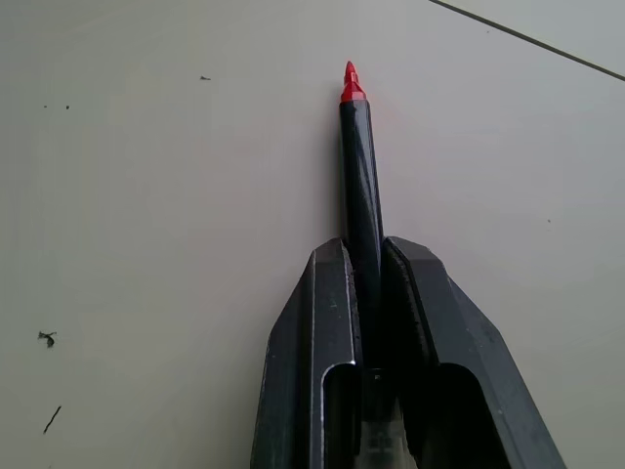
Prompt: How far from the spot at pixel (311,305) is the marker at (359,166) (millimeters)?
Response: 48

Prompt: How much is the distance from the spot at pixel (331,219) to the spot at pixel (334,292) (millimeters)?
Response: 49

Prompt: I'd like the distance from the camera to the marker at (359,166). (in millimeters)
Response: 103

